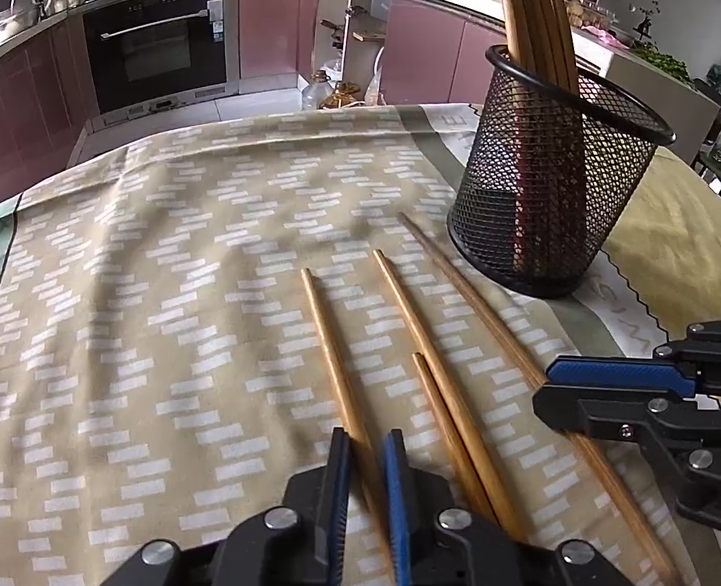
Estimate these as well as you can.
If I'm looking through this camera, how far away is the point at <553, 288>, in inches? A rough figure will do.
7 in

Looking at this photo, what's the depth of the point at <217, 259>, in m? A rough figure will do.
0.18 m

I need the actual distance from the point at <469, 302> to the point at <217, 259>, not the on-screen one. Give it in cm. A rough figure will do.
12 cm

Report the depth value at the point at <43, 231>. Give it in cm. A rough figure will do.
18 cm

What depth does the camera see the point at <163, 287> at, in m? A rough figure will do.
0.16 m

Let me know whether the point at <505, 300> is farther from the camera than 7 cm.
yes

